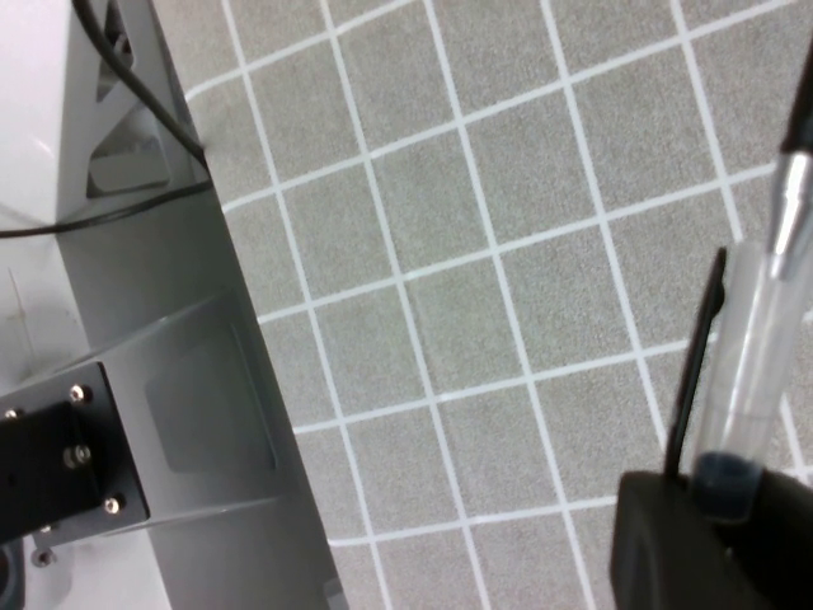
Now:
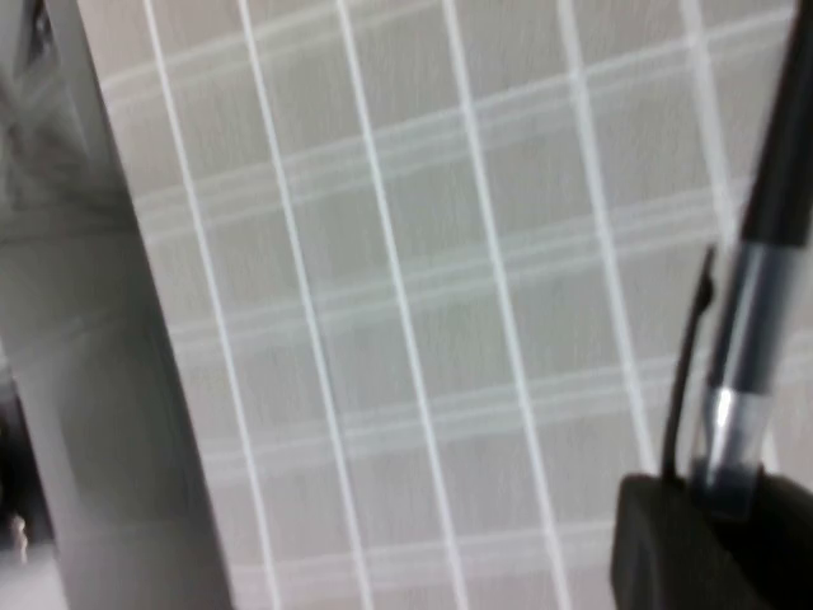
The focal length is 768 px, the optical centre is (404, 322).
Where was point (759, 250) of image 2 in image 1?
moved
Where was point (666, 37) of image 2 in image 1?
out of view
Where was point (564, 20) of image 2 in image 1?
out of view
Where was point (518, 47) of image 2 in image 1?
out of view
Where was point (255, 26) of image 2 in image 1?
out of view
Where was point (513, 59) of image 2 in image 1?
out of view
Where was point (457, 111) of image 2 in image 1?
out of view
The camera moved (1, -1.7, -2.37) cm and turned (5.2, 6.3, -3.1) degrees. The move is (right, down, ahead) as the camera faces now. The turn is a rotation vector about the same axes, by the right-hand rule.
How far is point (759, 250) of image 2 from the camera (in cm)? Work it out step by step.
In image 1: it moved, so can't triangulate
Estimated depth: about 9.8 cm
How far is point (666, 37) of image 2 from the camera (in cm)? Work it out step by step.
In image 1: out of view, so can't triangulate
Estimated depth: about 26.9 cm
